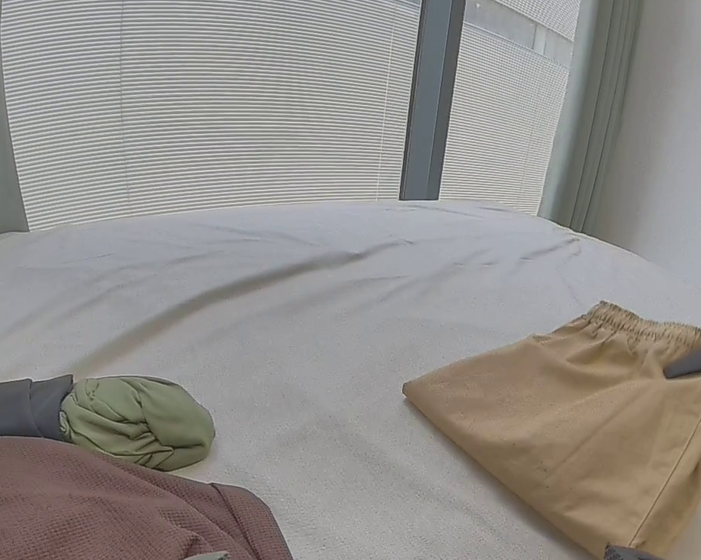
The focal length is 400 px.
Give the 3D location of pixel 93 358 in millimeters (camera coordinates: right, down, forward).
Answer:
(-291, 76, 404)

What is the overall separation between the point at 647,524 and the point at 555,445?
93 mm

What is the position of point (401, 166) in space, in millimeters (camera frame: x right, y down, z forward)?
(200, -465, 1603)

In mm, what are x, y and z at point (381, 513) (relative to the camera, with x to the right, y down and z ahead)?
(19, 167, 251)

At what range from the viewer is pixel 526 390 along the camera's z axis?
13.24 inches

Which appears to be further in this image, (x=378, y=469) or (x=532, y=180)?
(x=532, y=180)

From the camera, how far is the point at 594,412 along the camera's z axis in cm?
28.2

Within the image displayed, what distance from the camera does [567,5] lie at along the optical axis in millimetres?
1530

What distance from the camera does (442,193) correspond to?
5.262ft

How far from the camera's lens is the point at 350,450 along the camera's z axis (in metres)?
0.309

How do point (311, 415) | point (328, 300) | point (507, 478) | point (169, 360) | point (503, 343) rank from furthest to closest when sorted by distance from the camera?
point (328, 300), point (503, 343), point (169, 360), point (311, 415), point (507, 478)

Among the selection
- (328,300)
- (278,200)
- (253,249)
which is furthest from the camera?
(278,200)

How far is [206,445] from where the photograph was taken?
29.3 centimetres

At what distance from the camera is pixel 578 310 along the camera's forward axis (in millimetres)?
607

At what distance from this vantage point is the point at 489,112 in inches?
61.91

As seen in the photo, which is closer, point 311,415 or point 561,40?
point 311,415

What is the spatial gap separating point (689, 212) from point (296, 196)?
5.913 feet

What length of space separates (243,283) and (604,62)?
196.5 cm

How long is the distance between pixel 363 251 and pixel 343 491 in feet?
1.913

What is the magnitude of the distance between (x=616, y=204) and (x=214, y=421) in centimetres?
218.7

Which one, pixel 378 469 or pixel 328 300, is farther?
pixel 328 300

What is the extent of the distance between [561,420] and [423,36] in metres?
1.553

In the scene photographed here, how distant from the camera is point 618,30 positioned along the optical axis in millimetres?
1528
